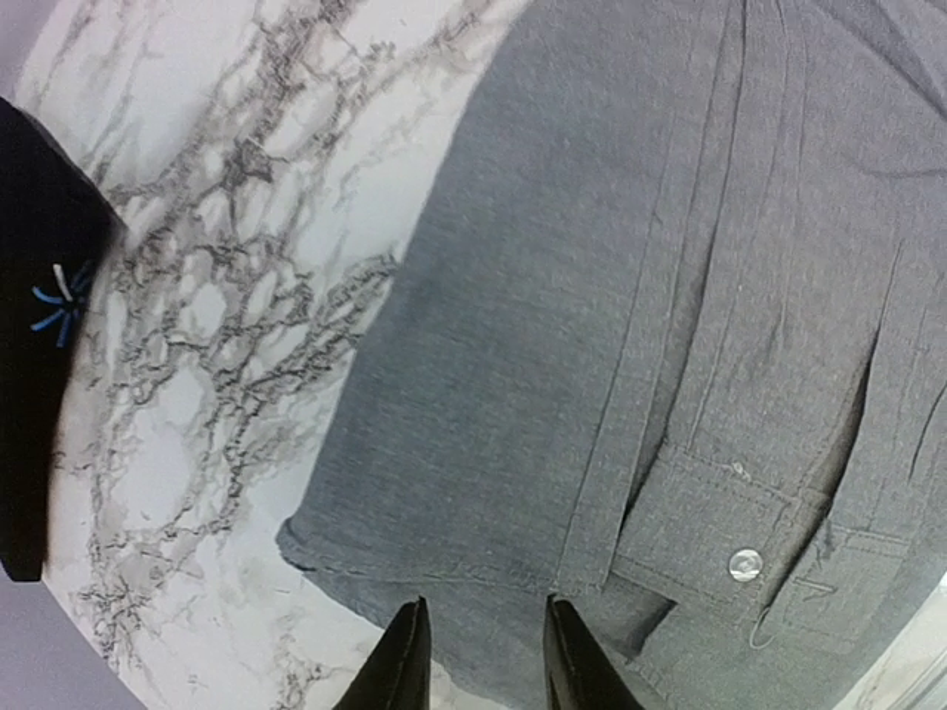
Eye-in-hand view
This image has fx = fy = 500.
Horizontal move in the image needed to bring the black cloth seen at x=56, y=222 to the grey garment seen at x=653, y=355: right.
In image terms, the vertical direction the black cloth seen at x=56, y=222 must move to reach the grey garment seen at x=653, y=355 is down.
